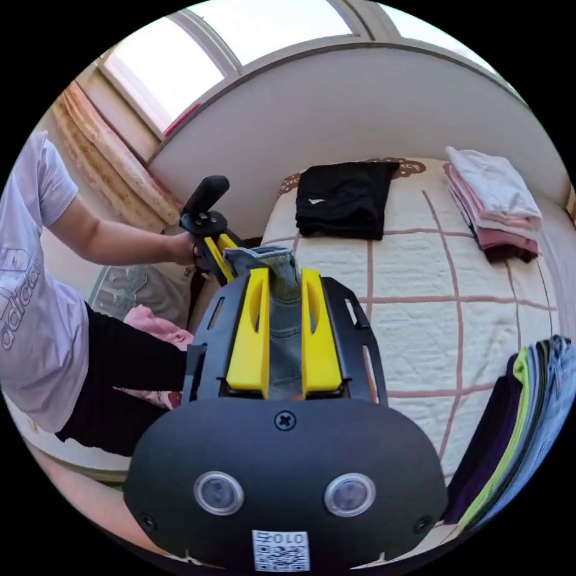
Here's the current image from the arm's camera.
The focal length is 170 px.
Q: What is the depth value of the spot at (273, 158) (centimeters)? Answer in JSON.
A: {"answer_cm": 67.7}
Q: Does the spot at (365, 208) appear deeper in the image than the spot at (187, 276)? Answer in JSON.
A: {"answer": false}
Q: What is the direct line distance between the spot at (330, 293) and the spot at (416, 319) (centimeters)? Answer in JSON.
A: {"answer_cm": 26.3}
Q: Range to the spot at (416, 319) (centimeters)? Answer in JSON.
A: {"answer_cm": 25.1}
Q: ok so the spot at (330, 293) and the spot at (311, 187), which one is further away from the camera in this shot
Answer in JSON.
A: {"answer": "spot at (311, 187)"}
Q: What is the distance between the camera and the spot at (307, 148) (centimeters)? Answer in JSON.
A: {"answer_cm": 59.8}
